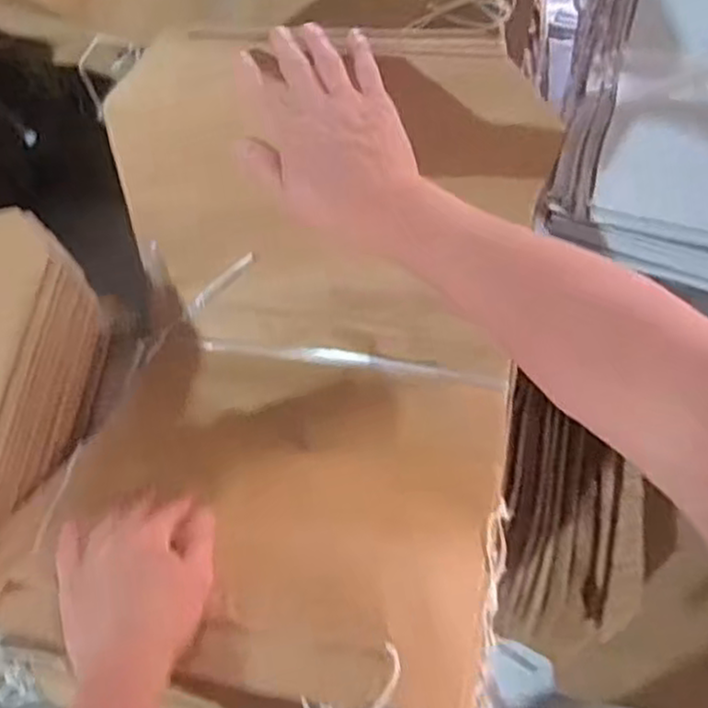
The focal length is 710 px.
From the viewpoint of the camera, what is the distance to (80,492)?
596 millimetres

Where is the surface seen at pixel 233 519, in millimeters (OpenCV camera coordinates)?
(-97, 131, 573)

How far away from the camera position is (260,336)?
2.354 ft

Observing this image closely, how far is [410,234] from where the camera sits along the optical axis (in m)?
0.442

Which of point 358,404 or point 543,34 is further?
point 543,34

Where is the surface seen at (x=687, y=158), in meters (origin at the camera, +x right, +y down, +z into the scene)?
(0.373, -0.220, 0.812)

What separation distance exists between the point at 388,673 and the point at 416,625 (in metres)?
0.033

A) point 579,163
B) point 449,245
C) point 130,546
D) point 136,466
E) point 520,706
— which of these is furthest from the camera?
point 520,706

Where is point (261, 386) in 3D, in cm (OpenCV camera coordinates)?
(-8.9, 3.0, 68.0)

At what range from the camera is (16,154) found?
3.288 feet

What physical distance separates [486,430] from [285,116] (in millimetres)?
318

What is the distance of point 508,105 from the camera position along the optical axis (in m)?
0.543

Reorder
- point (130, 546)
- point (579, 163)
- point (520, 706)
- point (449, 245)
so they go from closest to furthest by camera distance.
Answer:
point (449, 245), point (130, 546), point (579, 163), point (520, 706)

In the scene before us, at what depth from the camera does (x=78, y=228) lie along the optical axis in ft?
4.121

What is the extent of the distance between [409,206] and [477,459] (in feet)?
0.826

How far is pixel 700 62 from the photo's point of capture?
0.787 m

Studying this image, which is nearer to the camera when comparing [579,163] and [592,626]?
[579,163]

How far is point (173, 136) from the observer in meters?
0.583

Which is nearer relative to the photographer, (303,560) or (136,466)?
(303,560)

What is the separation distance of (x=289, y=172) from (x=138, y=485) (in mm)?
298

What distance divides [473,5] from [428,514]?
47.0 cm

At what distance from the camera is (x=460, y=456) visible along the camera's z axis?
24.14 inches

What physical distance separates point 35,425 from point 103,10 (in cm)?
44.7
